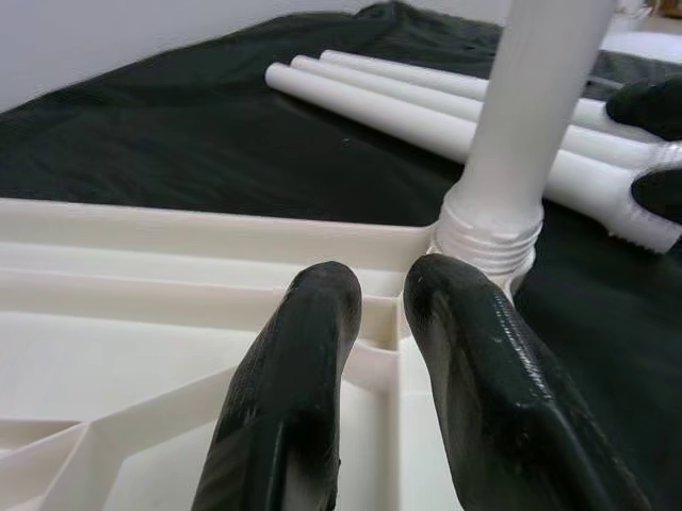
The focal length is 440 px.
The distance from the camera to the point at (373, 126) comes out to 394 millimeters.
The scene depth at the point at (49, 398) is 186 millimeters.
The point at (39, 73) is at a depth of 405 millimeters.
From where the picture was taken, the point at (160, 101) is about 433 millimeters away.
Of the point at (252, 238) and the point at (133, 471), the shallower in depth is the point at (133, 471).
In this image, the depth of the point at (519, 185) is roughly 200 millimeters.
